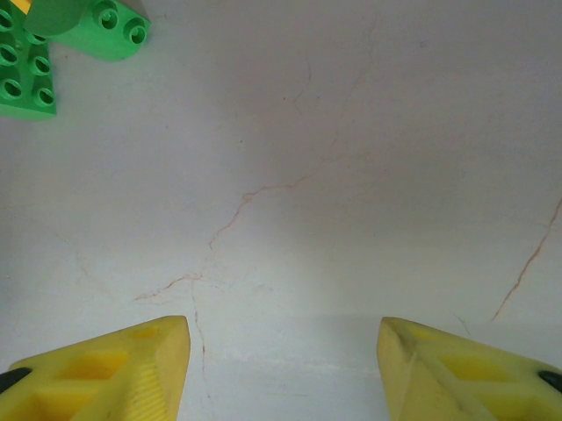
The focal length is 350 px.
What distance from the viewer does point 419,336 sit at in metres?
0.079

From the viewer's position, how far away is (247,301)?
15.3 centimetres

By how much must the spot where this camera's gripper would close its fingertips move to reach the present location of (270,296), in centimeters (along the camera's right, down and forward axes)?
(-0.5, 0.4, 5.5)

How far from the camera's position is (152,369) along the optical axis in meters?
0.070

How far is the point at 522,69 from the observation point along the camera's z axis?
11.1cm

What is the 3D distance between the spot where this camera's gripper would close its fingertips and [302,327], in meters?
0.053

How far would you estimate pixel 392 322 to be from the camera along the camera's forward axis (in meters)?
0.086

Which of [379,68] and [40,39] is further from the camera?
[40,39]

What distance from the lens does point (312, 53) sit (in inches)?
5.29

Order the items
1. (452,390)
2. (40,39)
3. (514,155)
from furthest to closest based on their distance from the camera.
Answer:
(40,39)
(514,155)
(452,390)

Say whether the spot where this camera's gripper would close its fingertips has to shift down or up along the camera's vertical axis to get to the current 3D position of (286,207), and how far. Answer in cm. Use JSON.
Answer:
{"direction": "up", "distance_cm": 3.5}

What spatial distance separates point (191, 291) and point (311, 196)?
0.073 m

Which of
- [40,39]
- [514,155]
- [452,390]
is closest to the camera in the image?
[452,390]

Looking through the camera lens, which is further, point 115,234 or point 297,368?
point 115,234

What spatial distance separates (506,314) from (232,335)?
109mm

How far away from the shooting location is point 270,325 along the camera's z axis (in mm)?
150

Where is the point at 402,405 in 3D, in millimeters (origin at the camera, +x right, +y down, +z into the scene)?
(28, 44, 77)

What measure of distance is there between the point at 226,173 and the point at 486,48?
106 millimetres

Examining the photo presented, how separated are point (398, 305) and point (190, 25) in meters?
0.147

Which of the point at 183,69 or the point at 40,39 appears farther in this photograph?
the point at 40,39

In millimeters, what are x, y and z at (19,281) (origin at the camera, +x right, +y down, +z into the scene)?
(-157, 43, 207)

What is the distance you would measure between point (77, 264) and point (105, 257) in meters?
0.022

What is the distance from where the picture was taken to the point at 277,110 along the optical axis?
14.1 centimetres

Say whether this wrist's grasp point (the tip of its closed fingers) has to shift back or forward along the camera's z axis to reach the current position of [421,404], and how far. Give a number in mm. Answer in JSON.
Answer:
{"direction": "back", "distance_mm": 27}

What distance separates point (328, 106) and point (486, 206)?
2.64 inches

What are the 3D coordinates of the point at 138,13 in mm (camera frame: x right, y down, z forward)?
(-66, -93, 161)

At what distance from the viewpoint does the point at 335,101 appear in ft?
0.436
